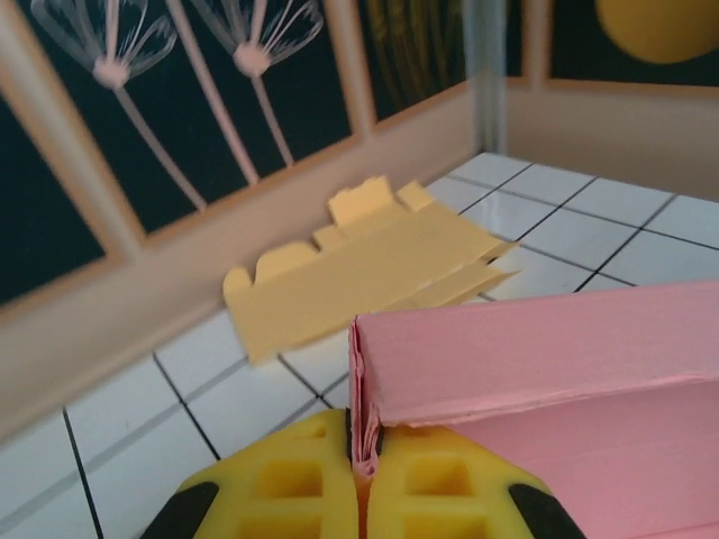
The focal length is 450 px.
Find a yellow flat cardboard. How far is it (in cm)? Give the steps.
Pixel: (360, 259)
Edge pixels: (225, 299), (472, 223)
Span in pixels = √((472 - 225)² + (299 - 223)²) = 258 px
Real span ≈ 32.6 cm
Depth = focal length × real span / span in pixels = 450 × 32.6 / 258 = 56.9 cm
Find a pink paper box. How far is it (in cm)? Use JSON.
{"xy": [539, 371], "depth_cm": 8.2}
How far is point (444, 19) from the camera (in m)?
0.655
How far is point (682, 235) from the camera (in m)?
0.486
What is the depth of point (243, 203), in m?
0.557
